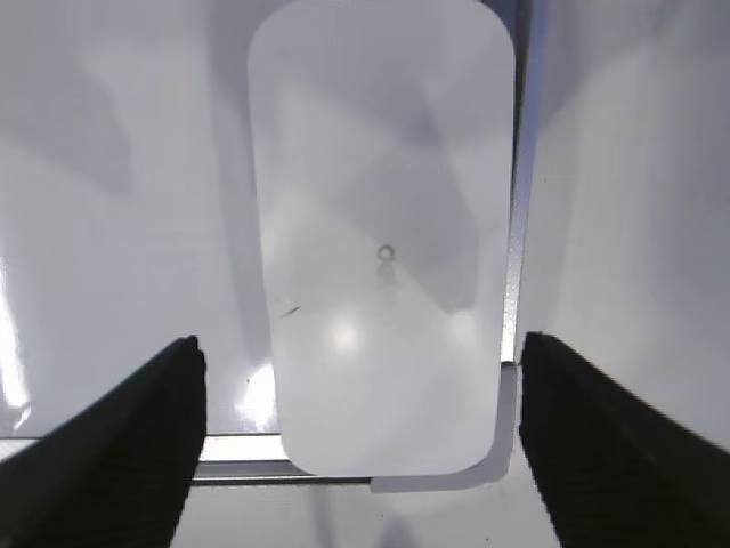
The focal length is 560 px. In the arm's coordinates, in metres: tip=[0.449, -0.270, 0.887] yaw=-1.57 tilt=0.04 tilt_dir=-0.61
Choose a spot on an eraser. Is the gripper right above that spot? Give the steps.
Eraser: at (382, 234)
Spot straight below the gripper: (358, 316)
Error right in the image ≈ 0.006 m
Error up in the image ≈ 0.021 m
Image right, in the arm's axes = (cos(yaw), sin(yaw)) = (cos(-1.57), sin(-1.57)) = (0.001, -1.000)
Image up, in the arm's axes = (-sin(yaw), cos(yaw)) = (1.000, 0.001)
Move = error right × image right + error up × image up = 0.006 × (0.001, -1.000) + 0.021 × (1.000, 0.001) = (0.021, -0.006) m
New position = tip + move = (0.449, -0.270) + (0.021, -0.006) = (0.470, -0.276) m
Distance to move = √(0.021² + (-0.006)²) = 0.022 m
Lined up (within 0.02 m)? 0.022 ≥ 0.02, so no
